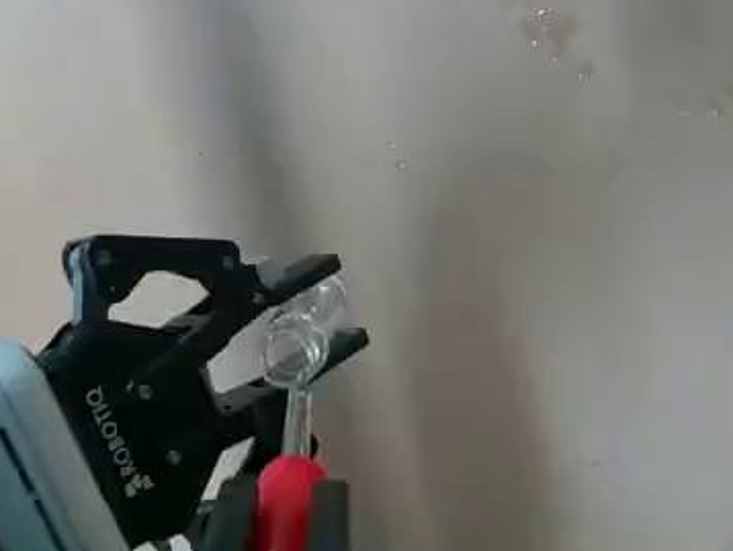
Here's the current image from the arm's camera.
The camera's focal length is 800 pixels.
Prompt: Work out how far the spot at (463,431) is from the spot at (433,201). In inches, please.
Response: 6.1

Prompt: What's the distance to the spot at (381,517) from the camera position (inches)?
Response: 23.2

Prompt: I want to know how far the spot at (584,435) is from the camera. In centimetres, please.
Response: 48.8

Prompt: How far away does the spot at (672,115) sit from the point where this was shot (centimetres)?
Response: 41.5

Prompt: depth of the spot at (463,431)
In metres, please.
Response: 0.533

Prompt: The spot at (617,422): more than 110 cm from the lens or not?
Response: no

